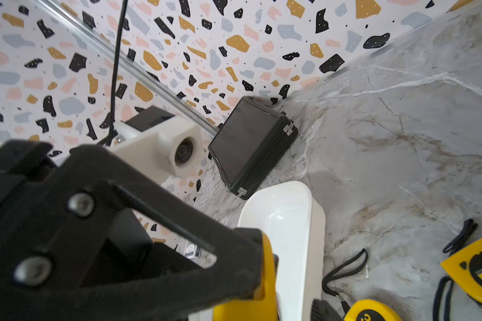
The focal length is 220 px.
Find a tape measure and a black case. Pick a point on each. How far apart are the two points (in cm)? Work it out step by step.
Tape measure: at (372, 320), depth: about 23.3 cm
Black case: at (255, 137), depth: about 51.3 cm
Difference in the image plane: about 27.3 cm
Depth difference = 51.3 - 23.3 = 28.0 cm
Distance = sqrt(difference in the image plane^2 + depth difference^2) = sqrt(27.3^2 + 28.0^2) = 39.1 cm
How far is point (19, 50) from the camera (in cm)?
57.4
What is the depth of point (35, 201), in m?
0.060
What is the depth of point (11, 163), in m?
0.072
